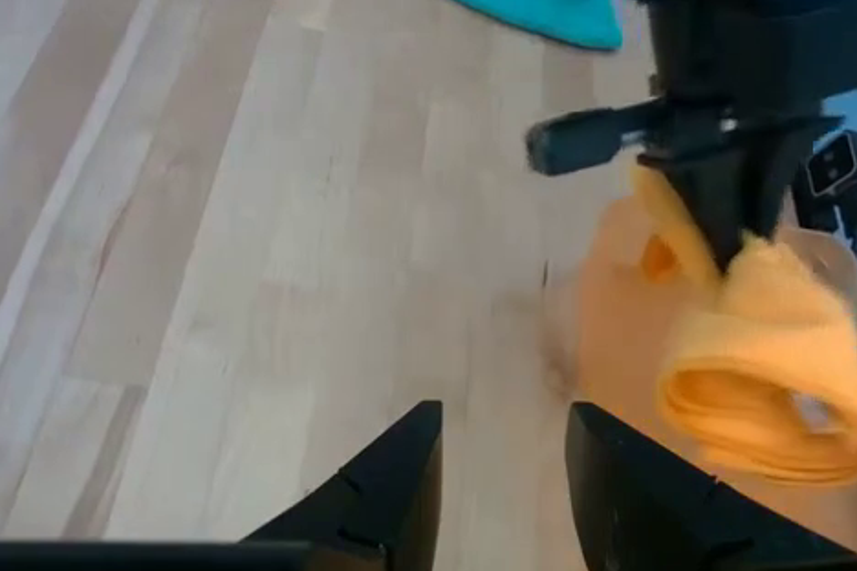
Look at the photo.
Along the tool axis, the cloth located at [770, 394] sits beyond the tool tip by 12.5 cm.
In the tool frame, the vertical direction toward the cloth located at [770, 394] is down.
